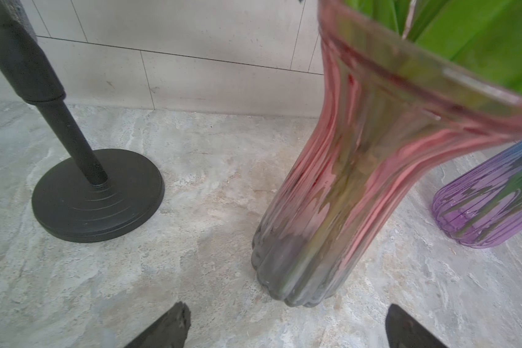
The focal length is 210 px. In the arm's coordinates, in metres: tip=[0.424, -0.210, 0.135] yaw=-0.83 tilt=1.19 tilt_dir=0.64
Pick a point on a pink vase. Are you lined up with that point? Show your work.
Pink vase: at (335, 192)
Going straight down, the gripper lands at: (254, 346)
Error right in the image: about 0.024 m
Error up in the image: about 0.054 m
Image right, in the arm's axes = (cos(yaw), sin(yaw)) = (cos(-0.83), sin(-0.83)) = (0.675, -0.738)
Image up, in the arm's axes = (-sin(yaw), cos(yaw)) = (0.738, 0.675)
Move = error right * image right + error up * image up = 0.024 * (0.675, -0.738) + 0.054 * (0.738, 0.675) = (0.056, 0.019) m
Target = tip + move = (0.424, -0.210) + (0.056, 0.019) = (0.480, -0.191) m
Length of the move = sqrt(0.056^2 + 0.019^2) = 0.059 m
Lined up (within 0.02 m)? 0.059 >= 0.02, so no
